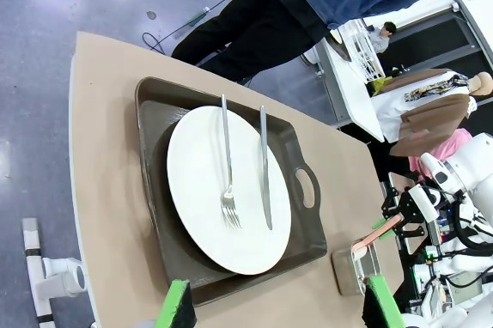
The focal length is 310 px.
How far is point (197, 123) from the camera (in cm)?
41.4
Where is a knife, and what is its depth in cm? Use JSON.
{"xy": [262, 109], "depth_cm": 54.1}
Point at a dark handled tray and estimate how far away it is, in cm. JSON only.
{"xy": [163, 100], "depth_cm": 39.7}
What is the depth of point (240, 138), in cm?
49.4
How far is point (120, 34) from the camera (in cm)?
138.9
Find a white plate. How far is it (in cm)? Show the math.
Pixel: (251, 250)
Edge pixels: (196, 109), (261, 272)
Size in the image = √((261 − 196)² + (272 − 109)²) = 175 px
Physical size ≈ 24.7 cm
Distance from the camera = focal length × physical size ÷ size in the image = 310 × 24.7 ÷ 175 = 43.8 cm
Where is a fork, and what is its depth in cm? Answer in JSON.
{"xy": [228, 199], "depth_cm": 43.4}
